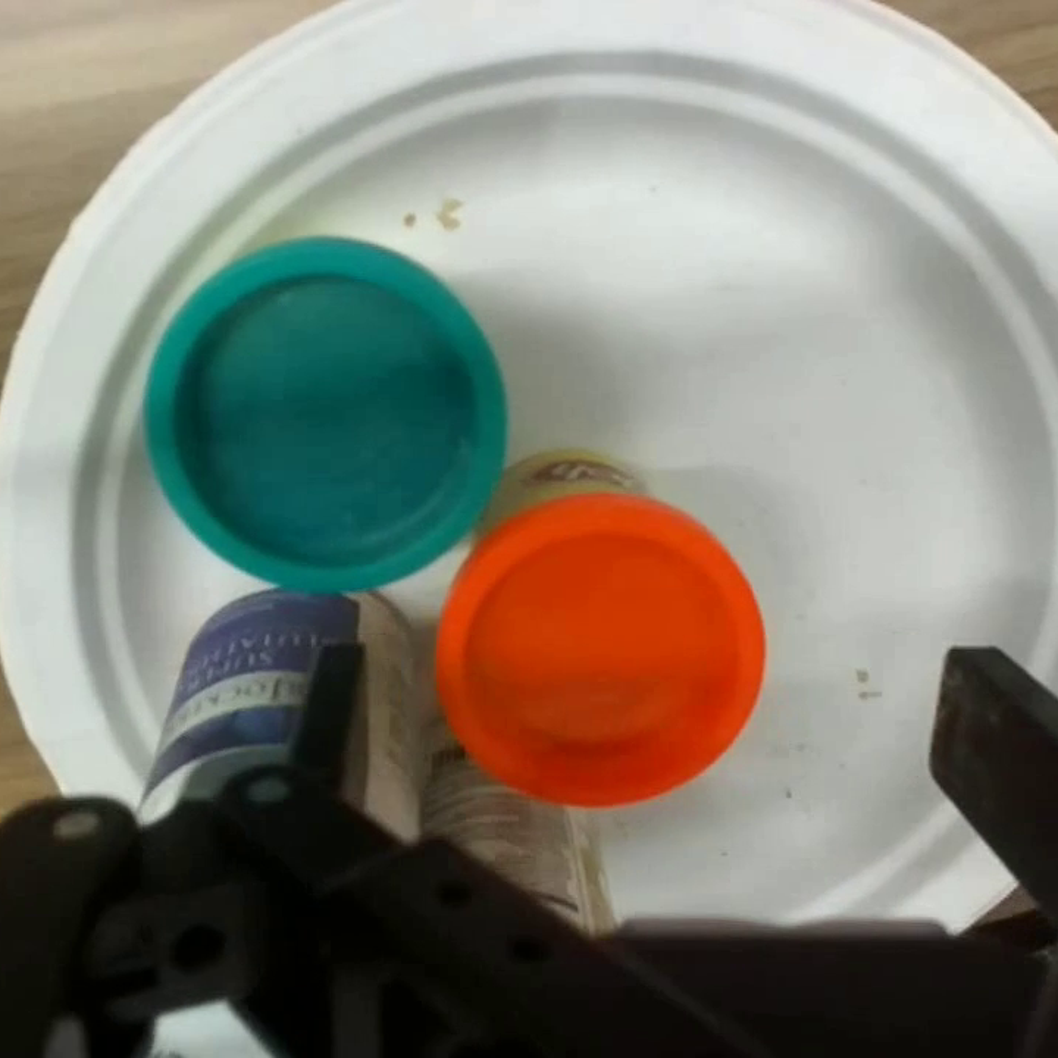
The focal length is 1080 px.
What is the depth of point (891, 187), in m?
0.18
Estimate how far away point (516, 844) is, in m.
0.18
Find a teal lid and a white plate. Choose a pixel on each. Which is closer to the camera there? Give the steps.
Teal lid: at (326, 401), depth ≈ 15.3 cm
White plate: at (783, 254), depth ≈ 19.4 cm
Compare the depths: 15.3 < 19.4
Closer: teal lid
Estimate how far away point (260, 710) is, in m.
0.16
